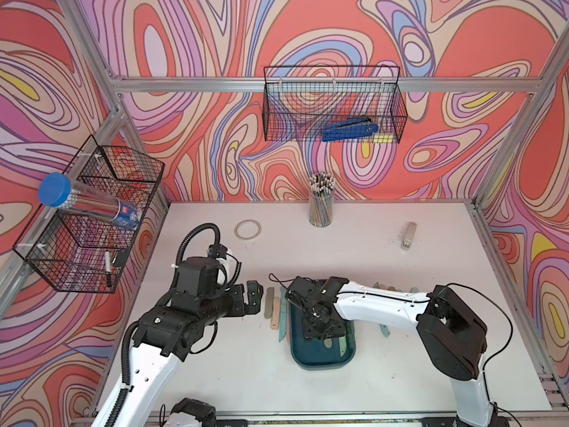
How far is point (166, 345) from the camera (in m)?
0.471
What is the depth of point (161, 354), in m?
0.464
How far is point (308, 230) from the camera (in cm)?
116.2
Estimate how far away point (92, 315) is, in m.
0.849
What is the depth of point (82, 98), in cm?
82.0
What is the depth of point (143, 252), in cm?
110.2
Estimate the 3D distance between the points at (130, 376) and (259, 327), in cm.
48.9
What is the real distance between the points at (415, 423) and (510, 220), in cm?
72.1
